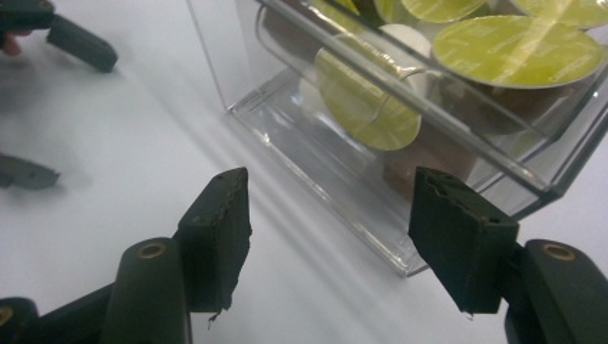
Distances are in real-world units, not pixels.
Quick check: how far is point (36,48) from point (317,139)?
Approx. 24.0 cm.
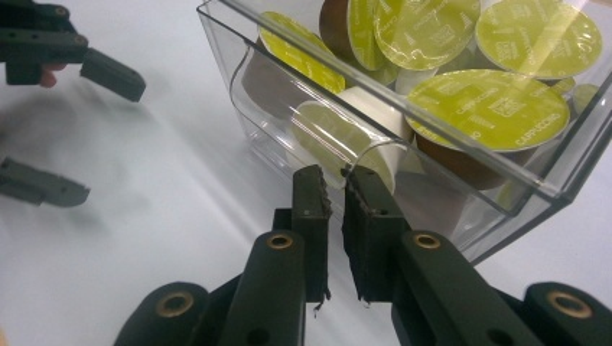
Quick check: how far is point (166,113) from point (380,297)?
Approx. 23.0 cm.
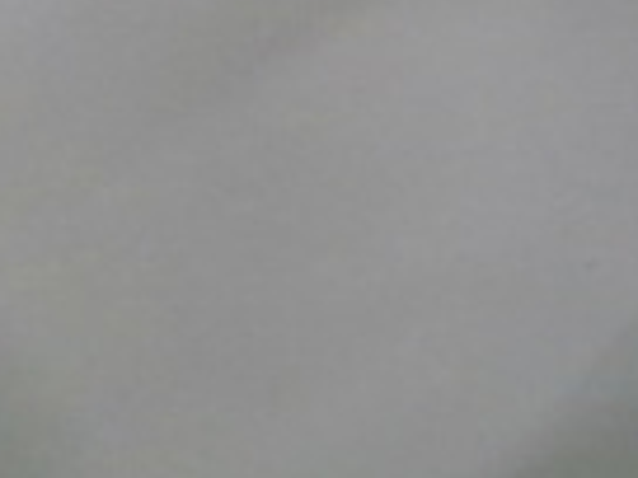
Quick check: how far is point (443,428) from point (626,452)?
Approx. 1.8 cm.
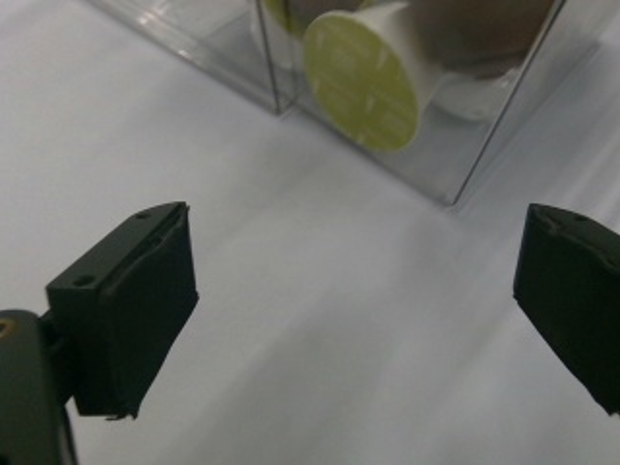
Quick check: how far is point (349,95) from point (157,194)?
Approx. 8.8 cm.
